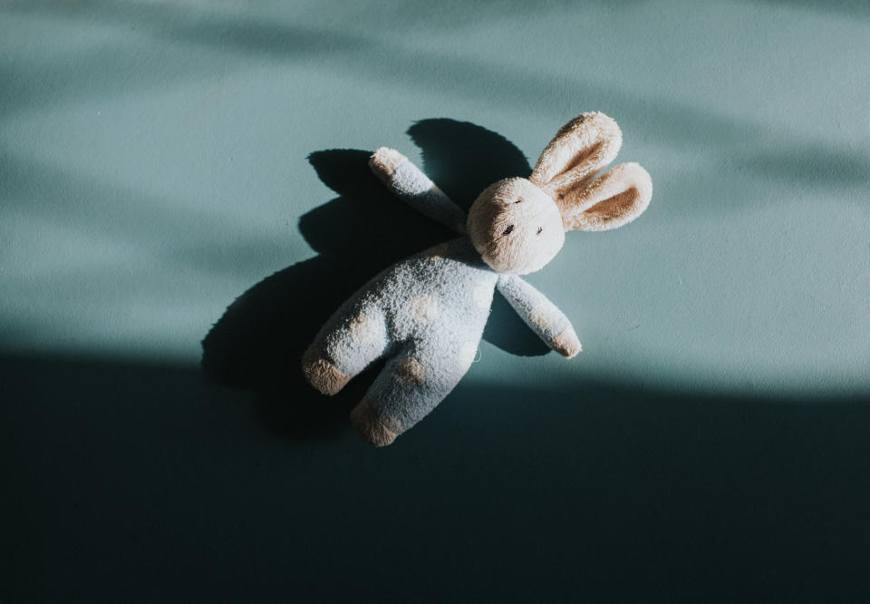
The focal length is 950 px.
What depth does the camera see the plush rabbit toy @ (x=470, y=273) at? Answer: About 54.4 cm
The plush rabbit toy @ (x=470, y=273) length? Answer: About 22.5 cm
